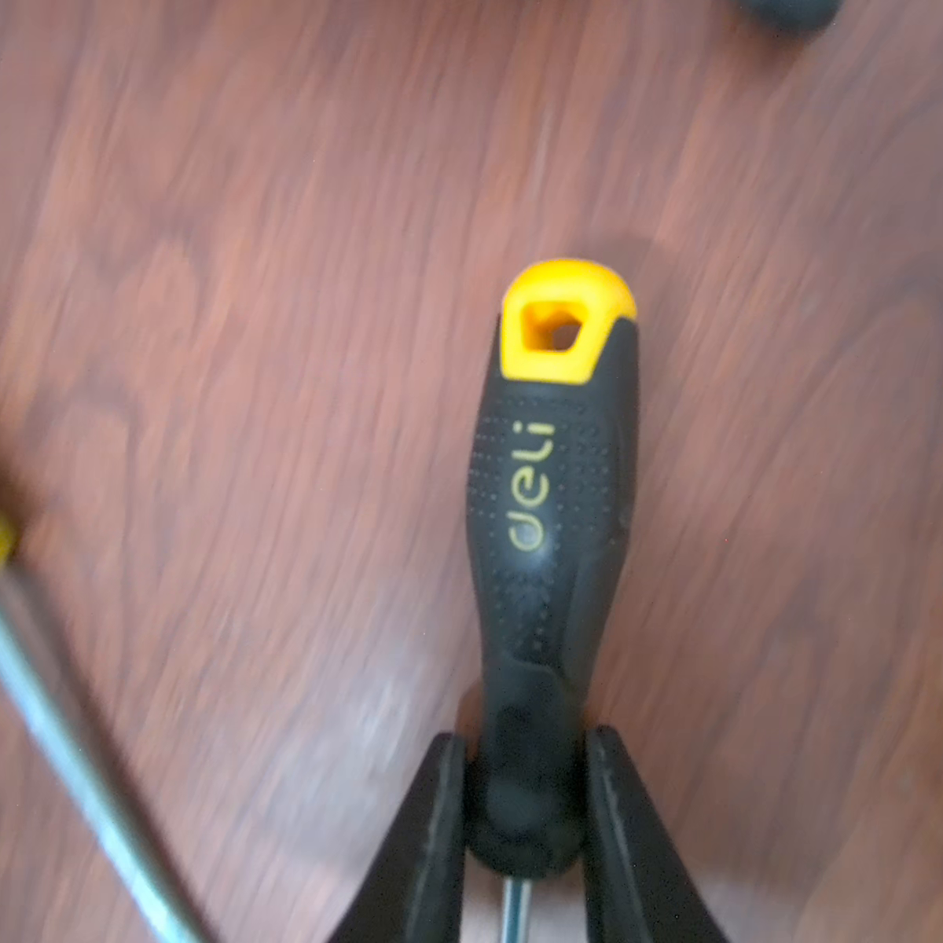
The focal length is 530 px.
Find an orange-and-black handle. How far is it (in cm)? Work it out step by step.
Position in the image: (555, 437)
Edge pixels: (472, 563), (618, 575)
Apparent span = sqrt((618 - 472)^2 + (575 - 563)^2) = 146 px
Physical span ≈ 2.2 cm
Depth = focal length * physical span / apparent span = 530 * 2.2 / 146 = 8.0 cm
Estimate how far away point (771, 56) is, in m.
0.094
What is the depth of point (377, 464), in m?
0.098
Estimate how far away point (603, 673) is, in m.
0.096
